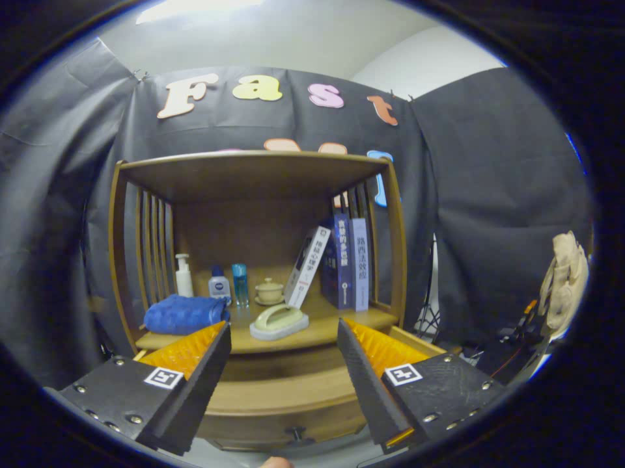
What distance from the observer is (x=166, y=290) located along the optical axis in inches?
17.71

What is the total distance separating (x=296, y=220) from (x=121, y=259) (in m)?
0.536

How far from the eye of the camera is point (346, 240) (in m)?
0.517

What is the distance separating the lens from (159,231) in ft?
1.504

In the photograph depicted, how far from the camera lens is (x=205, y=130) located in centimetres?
65.1

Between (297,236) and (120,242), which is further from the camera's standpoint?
(297,236)

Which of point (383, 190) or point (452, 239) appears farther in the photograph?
point (452, 239)

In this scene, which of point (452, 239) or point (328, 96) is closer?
point (328, 96)

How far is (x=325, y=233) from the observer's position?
0.543 meters

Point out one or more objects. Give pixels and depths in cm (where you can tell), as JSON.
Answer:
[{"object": "pale brush", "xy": [279, 322], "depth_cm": 37.1}, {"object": "drawer", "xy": [281, 406]}, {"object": "wooden cabinet", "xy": [254, 195], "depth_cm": 60.4}, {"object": "blue towel", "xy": [185, 313], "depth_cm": 32.4}, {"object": "small lidded cup", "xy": [270, 290], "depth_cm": 54.4}, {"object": "countertop", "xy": [333, 322]}]

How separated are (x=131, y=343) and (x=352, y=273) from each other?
511 mm

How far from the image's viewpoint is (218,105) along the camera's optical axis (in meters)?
0.670

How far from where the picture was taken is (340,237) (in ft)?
1.694

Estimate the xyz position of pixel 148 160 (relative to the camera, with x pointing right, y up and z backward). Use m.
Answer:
(-0.291, 0.160, -0.281)

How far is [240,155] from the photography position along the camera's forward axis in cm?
33.8

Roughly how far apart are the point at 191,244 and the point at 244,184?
287mm

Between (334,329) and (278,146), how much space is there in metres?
0.697

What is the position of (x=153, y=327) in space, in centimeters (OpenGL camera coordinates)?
(-29.8, -20.5, -28.5)
